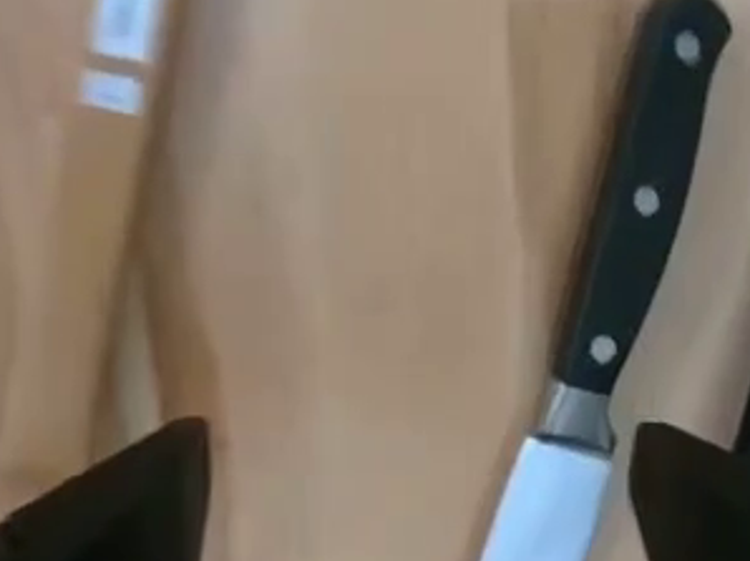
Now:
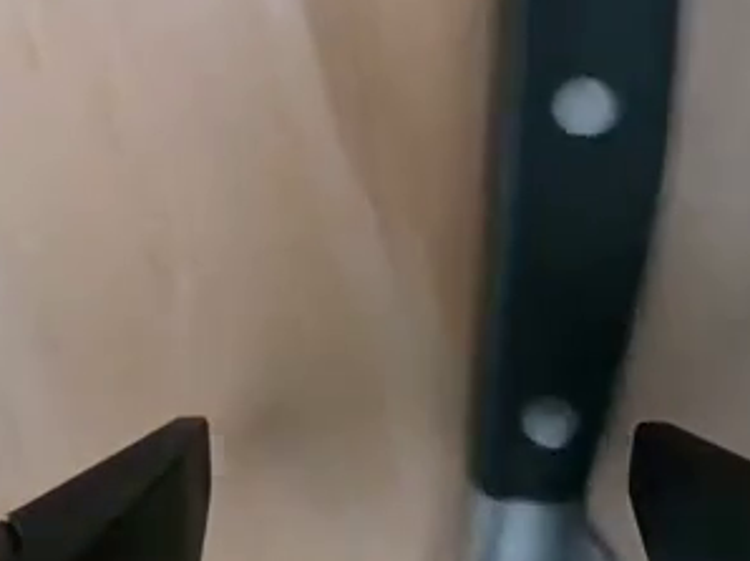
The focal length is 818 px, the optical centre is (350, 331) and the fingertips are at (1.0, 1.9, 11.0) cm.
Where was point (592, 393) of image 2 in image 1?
[625, 340]
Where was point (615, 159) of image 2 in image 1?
[651, 234]
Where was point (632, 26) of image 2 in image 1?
[674, 167]
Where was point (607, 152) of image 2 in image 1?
[652, 224]
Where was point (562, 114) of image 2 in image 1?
[637, 200]
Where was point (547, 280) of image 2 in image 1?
[614, 278]
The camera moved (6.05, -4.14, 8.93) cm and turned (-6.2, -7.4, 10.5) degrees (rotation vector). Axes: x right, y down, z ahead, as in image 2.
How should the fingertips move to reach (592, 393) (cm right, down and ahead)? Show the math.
In image 1: (625, 340)
Lens distortion: small
Without the rotation = (625, 340) rotated by (6.2, 7.4, -10.5) degrees = (739, 186)
Disparity in y = 186 - 393 = -207 px
Pixels from centre = 186 - 331 = -145 px
Depth = (focal length × move down - pixels from centre × move ahead) / disparity = (818 × (-4.14) - (-145) × 8.93) / (-207) = (-3386.52 - (-1294.85)) / (-207) = -2091.67 / (-207) = 10.1 cm
Right of the camera = (x - centre x) × depth / focal length = (592 - 350) × 10.1 / 818 = 3.0 cm
Down from the camera = (y - centre y) × depth / focal length = (393 - 331) × 10.1 / 818 = 0.8 cm
From the fingertips = (right, down, depth) - fingertips = (3.0, 0.8, 10.1) - (1.0, 1.9, 11.0) = (2.0, -1.1, -0.9) cm
Between the fingers? maybe
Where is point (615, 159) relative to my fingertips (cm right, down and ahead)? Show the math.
In image 1: (651, 234)
Lens distortion: small
Without the rotation = (651, 234) rotated by (6.2, 7.4, -10.5) degrees = (752, 66)
Disparity in x = 752 - 615 = 137 px
Pixels from centre = 752 - 350 = 402 px
Depth = (focal length × move right - pixels from centre × move ahead) / disparity = (818 × 6.05 - 402 × 8.93) / 137 = (4948.9 - 3589.86) / 137 = 1359.04 / 137 = 9.9 cm
Right of the camera = (x - centre x) × depth / focal length = (615 - 350) × 9.9 / 818 = 3.2 cm
Down from the camera = (y - centre y) × depth / focal length = (159 - 331) × 9.9 / 818 = -2.1 cm
From the fingertips = (right, down, depth) - fingertips = (3.2, -2.1, 9.9) - (1.0, 1.9, 11.0) = (2.2, -4.0, -1.1) cm
Between the fingers? no
